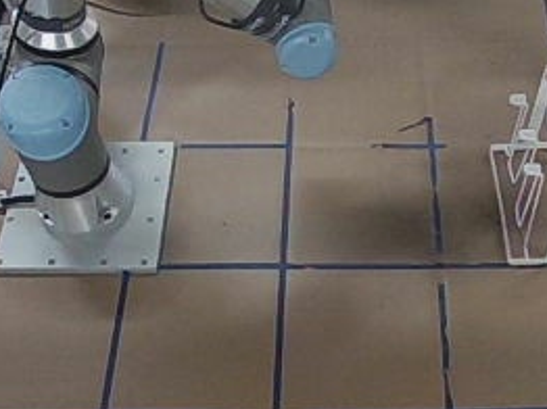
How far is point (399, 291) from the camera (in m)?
1.157
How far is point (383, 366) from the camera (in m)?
1.100
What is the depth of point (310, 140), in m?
1.305
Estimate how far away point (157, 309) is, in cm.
114.6
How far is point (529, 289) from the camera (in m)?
1.154
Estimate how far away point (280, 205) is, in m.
1.236
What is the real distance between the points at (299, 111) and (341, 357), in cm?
48.1
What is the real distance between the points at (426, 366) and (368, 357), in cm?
8.5
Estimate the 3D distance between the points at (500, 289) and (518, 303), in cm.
3.6
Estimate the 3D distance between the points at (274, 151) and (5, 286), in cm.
47.4
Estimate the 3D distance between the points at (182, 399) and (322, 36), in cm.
52.0
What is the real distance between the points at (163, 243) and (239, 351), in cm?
22.5
